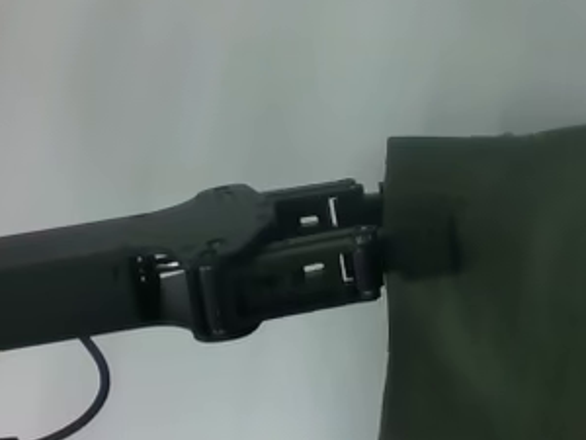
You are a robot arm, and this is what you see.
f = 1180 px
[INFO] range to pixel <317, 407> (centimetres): 45.3
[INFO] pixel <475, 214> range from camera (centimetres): 38.5
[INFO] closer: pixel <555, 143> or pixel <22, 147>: pixel <555, 143>
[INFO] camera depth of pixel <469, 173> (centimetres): 38.9
